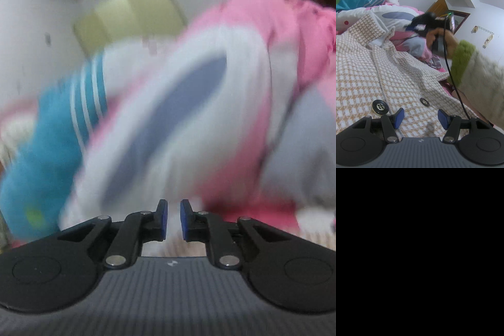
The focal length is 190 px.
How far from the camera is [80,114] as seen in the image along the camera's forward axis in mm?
356

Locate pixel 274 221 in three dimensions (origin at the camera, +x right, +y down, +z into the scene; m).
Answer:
(0.151, 0.077, 0.238)

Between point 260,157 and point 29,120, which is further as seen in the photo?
point 29,120

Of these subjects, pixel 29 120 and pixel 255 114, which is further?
pixel 29 120

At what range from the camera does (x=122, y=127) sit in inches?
10.18

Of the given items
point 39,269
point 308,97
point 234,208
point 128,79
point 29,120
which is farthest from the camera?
point 29,120

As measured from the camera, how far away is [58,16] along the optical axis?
1.541m

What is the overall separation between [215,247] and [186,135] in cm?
18.9

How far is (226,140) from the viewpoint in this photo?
24.3cm

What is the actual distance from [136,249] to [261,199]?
0.793 feet

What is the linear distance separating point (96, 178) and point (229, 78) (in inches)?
8.98

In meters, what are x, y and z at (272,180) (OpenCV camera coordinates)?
(0.137, 0.016, 0.230)

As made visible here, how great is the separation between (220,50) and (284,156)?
180 millimetres

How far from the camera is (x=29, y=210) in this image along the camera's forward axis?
1.154 feet

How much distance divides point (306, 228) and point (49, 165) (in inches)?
18.09

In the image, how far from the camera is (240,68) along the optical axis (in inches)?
9.31

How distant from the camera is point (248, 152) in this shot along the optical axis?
0.247 m

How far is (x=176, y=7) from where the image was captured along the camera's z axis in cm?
152.3

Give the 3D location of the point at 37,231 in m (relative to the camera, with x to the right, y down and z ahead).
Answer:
(-0.311, 0.152, 0.369)

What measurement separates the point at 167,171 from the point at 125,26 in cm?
216.6

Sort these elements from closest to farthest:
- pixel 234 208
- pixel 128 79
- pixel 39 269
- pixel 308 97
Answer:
pixel 39 269
pixel 308 97
pixel 234 208
pixel 128 79

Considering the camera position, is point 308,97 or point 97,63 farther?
point 97,63

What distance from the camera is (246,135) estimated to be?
242 mm
